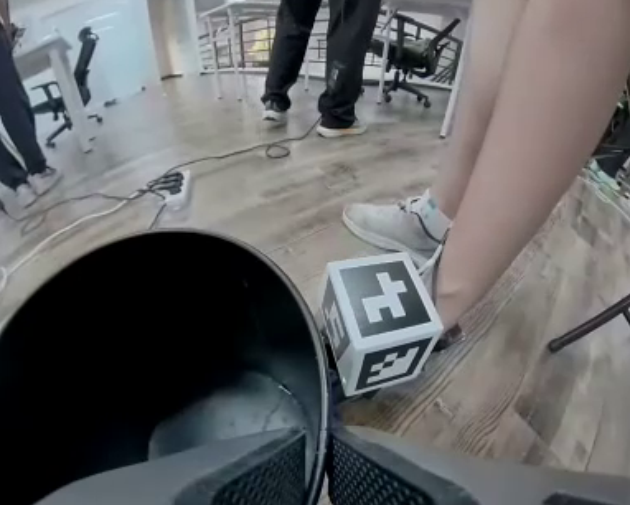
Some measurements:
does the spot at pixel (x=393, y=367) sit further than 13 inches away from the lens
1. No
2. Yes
1
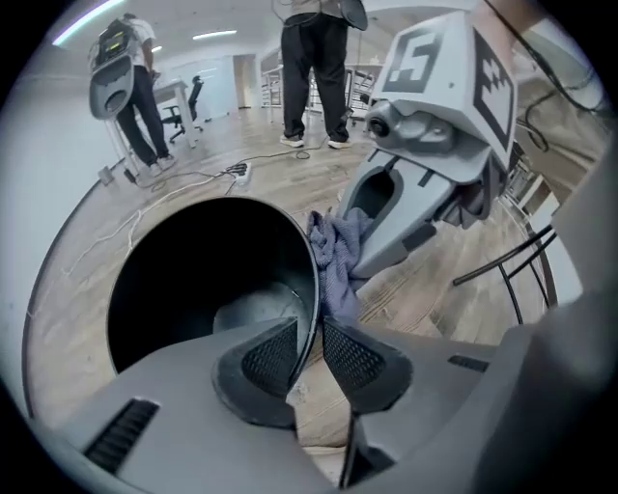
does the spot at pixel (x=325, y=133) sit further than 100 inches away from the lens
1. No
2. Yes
1
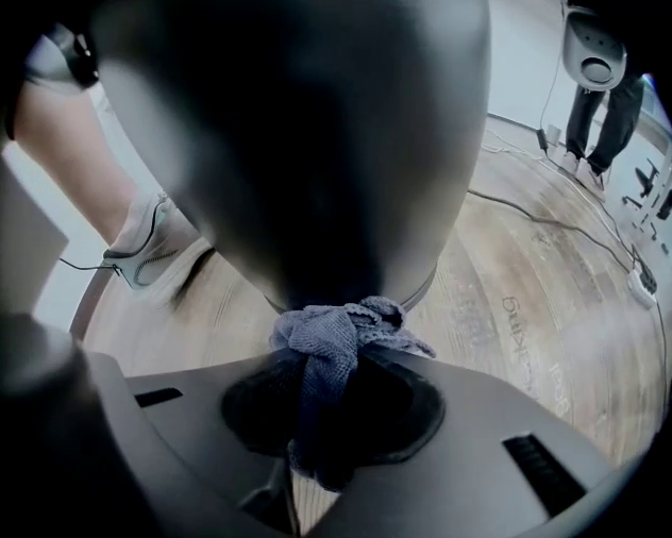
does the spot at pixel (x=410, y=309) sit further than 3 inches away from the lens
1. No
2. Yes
2
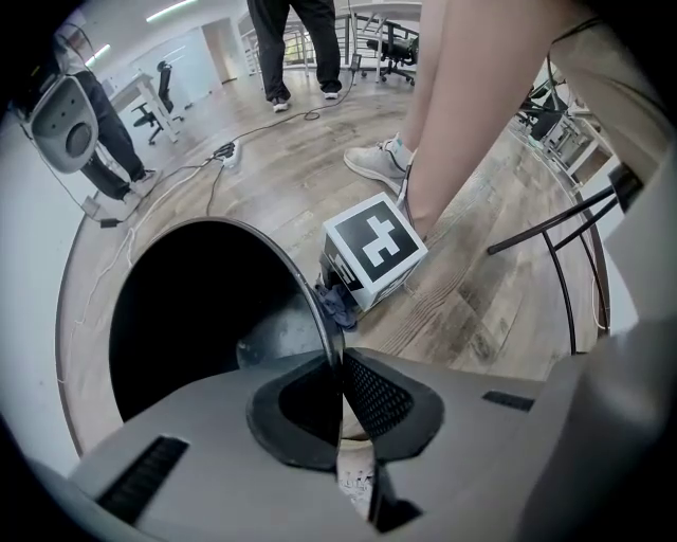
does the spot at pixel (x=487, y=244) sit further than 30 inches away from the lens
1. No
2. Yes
1
